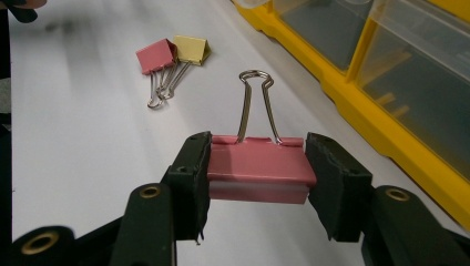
Input: Using the pink binder clip located at [259, 171] as the anchor, say whether the yellow organizer located at [420, 29] is right or left of it in the image. Answer in JSON.
Output: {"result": "right"}
Input: What depth direction, closer to the camera or farther from it, takes the pink binder clip located at [259, 171] to the yellow organizer located at [420, 29]? Answer in JSON.
Output: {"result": "farther"}
Input: I need to know whether the yellow clip located at [193, 47] is narrow enough for fingers that open to 1 centimetre. Is it? Answer in JSON.
Output: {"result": false}
Input: To reach the yellow clip located at [193, 47], which way would the yellow organizer located at [420, 29] need to slide across the image, right or left? Answer in JSON.
Output: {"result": "left"}
Input: The pink binder clip located at [259, 171] stays where it is. Does the yellow clip located at [193, 47] need to move up or down in the image to get there? Answer in JSON.
Output: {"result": "down"}
